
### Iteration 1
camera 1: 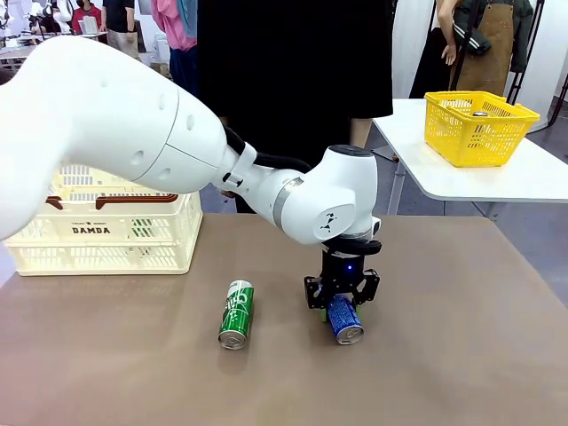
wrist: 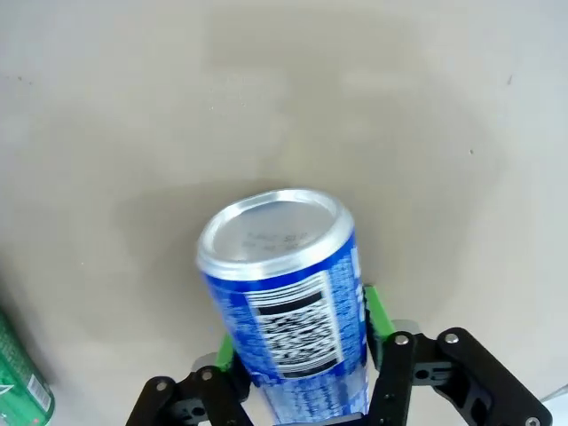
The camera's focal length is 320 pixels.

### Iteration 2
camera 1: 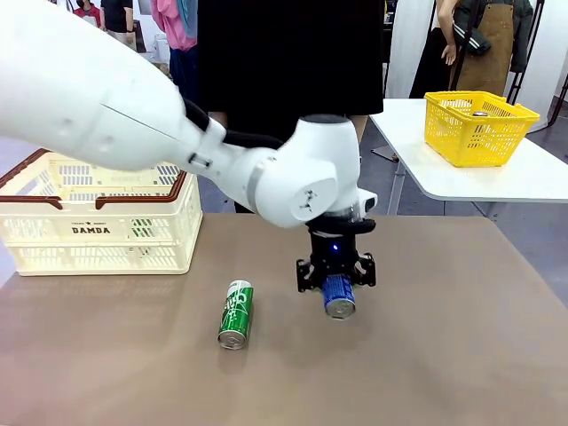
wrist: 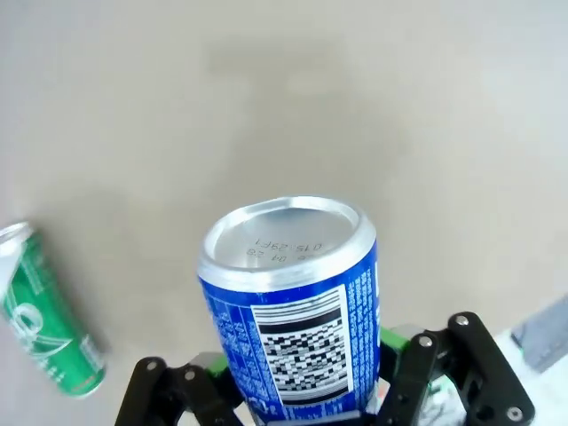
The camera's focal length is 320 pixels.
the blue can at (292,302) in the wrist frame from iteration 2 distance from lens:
3.0 inches.
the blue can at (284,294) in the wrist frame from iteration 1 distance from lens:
3.2 inches.
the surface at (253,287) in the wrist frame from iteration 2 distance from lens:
3.0 inches.
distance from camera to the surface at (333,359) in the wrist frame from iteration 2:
3.3 inches.
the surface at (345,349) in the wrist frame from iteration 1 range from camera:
3.8 inches.
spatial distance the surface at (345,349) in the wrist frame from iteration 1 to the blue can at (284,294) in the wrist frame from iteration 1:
1.3 inches.
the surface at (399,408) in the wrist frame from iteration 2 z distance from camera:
3.1 inches.
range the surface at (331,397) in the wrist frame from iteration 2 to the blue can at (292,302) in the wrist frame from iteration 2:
1.5 inches.
